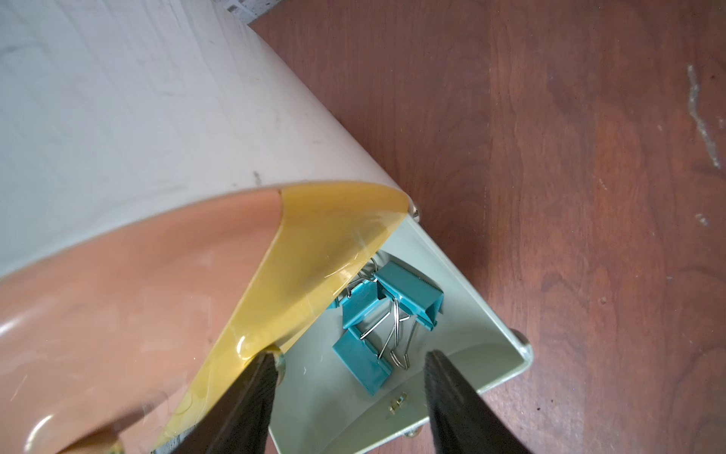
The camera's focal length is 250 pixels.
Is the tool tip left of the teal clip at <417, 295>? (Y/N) Y.
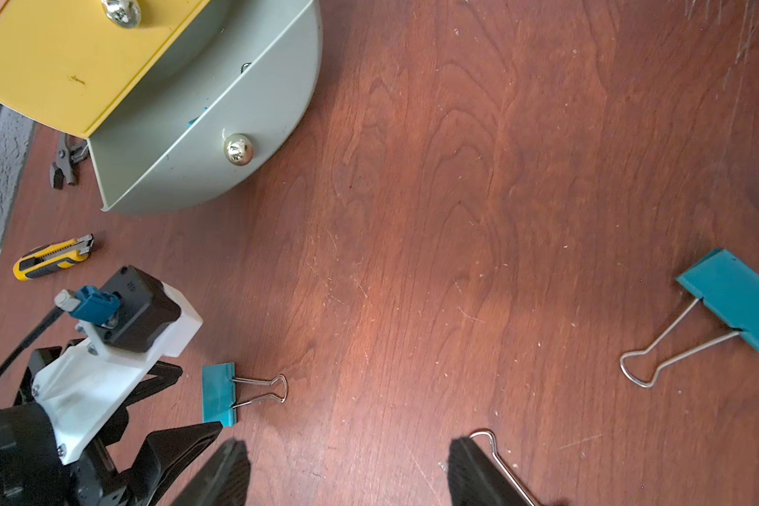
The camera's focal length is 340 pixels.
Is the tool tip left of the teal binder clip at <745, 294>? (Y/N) Y.
